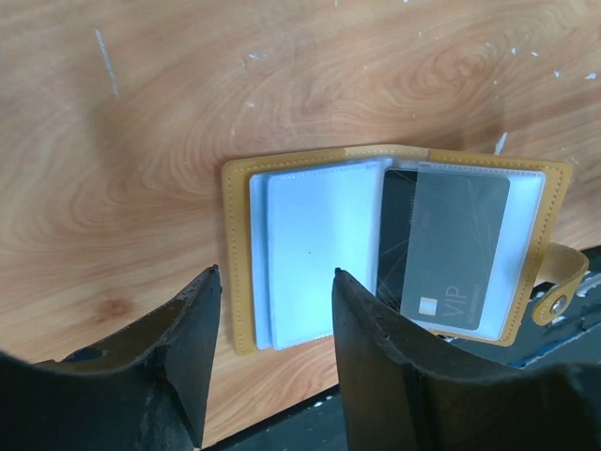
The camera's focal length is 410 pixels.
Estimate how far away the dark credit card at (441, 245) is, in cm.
19.3
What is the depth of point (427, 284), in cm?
21.2
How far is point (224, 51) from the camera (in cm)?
15.4
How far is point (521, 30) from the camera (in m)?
0.19
